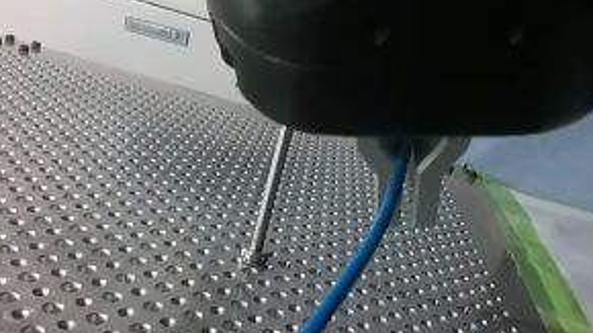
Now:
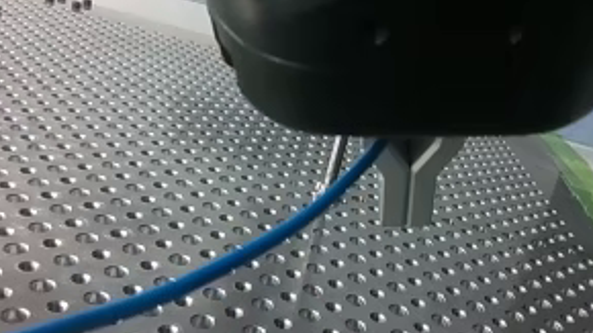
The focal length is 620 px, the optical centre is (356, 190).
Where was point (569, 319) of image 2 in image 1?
out of view
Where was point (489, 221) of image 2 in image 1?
[418, 286]
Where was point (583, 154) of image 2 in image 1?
[526, 206]
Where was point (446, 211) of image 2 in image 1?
[375, 275]
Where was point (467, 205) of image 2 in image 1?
[398, 268]
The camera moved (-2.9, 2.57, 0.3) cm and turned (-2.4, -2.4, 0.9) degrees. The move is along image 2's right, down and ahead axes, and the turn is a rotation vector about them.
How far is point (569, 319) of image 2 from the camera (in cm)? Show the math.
Same point in image 1: out of view, so can't triangulate
Depth by eye ~ 31.8 cm
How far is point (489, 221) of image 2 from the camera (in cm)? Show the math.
Same point in image 1: (418, 286)
Lens distortion: small
With the camera's turn undone = (418, 286) rotated by (2.4, 2.4, -0.9) degrees = (445, 259)
Parallax in x = 445 - 489 = -44 px
Pixels from centre = 445 - 356 = 89 px
Depth = (focal length * move right - pixels from centre * move ahead) / parallax = (620 * (-2.9) - 89 * 0.3) / (-44) = (-1798 - 26.7) / (-44) = -1824.7 / (-44) = 41.5 cm
